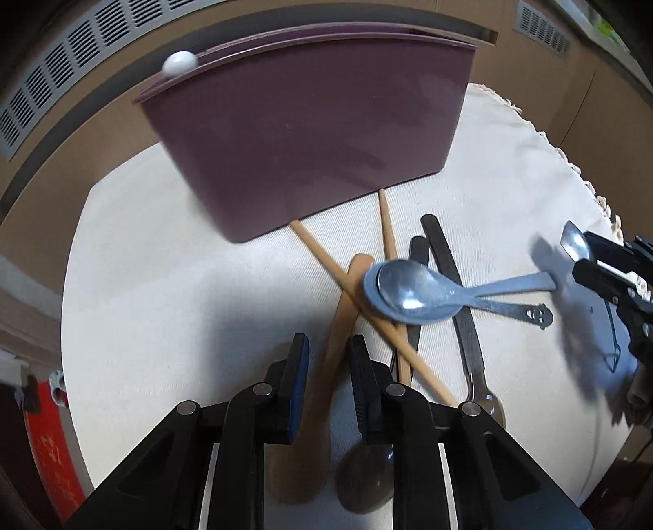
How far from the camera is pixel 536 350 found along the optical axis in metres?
0.115

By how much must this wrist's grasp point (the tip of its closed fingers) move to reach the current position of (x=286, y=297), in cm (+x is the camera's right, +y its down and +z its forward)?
(-2.2, -2.3, 0.7)

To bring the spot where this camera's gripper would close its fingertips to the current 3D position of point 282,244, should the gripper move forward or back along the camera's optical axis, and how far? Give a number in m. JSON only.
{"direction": "forward", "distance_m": 0.021}

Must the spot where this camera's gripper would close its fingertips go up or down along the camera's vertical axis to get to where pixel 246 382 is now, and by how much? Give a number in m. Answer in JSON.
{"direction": "down", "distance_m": 0.021}

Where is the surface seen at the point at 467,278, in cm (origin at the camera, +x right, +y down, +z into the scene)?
(8.6, 0.2, 13.7)

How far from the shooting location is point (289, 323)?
0.131 meters

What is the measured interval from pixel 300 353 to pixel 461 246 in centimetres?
12.1

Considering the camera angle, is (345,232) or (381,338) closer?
(381,338)

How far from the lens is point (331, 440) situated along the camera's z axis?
0.345ft

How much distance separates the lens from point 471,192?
166mm

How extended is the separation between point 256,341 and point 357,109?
12.8 centimetres

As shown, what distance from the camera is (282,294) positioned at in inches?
5.44

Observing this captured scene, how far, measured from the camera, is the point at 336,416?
11.1cm

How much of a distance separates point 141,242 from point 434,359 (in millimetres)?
219

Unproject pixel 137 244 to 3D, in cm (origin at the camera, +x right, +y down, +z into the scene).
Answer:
(-15.2, -2.5, 15.7)

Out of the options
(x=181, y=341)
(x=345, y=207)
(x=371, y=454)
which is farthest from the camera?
(x=345, y=207)

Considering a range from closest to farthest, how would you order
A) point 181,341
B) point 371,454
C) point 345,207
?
point 371,454 → point 181,341 → point 345,207

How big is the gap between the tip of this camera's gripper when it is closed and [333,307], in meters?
0.018

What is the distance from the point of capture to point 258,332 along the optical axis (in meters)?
0.130

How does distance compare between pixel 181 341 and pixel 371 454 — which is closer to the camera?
pixel 371 454

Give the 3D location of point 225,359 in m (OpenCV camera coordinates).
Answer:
(-0.055, 0.046, 0.123)

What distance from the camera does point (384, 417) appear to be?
68 millimetres

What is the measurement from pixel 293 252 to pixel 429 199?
102 mm

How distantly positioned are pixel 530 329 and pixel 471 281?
5.6 centimetres

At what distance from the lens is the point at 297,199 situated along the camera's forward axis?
139 millimetres

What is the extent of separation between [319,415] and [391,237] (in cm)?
11.0

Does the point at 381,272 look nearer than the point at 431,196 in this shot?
Yes
